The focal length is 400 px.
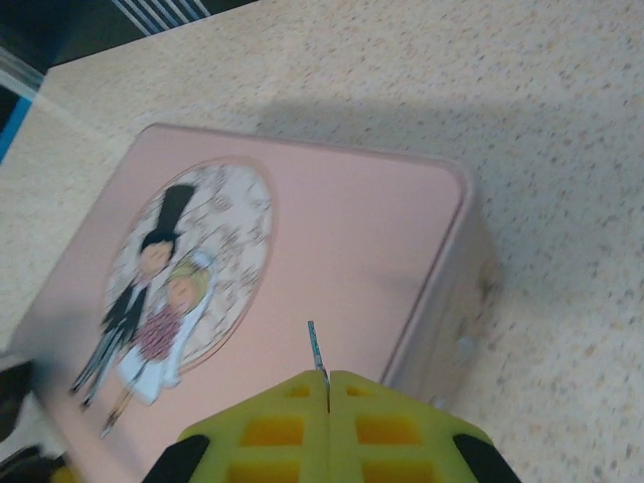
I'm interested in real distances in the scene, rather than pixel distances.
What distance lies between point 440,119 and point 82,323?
10.06 inches

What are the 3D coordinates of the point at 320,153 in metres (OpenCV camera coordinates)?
(-0.001, -0.042, 0.181)

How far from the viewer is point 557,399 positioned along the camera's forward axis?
0.608 feet

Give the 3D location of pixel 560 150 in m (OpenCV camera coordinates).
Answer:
(0.137, -0.055, 0.225)

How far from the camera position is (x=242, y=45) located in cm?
41.1

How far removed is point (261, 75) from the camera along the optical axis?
378 millimetres

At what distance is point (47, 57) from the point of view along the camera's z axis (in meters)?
0.627

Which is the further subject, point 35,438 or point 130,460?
point 35,438

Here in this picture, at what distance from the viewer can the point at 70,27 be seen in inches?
21.48

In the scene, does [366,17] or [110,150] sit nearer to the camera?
[366,17]

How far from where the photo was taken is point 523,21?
267 millimetres

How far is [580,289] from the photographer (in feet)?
0.647

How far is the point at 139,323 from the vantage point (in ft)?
0.632

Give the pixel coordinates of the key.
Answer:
(315, 347)

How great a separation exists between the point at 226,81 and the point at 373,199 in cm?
31.0

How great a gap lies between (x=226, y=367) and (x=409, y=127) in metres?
0.206

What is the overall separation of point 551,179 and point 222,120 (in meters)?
0.289
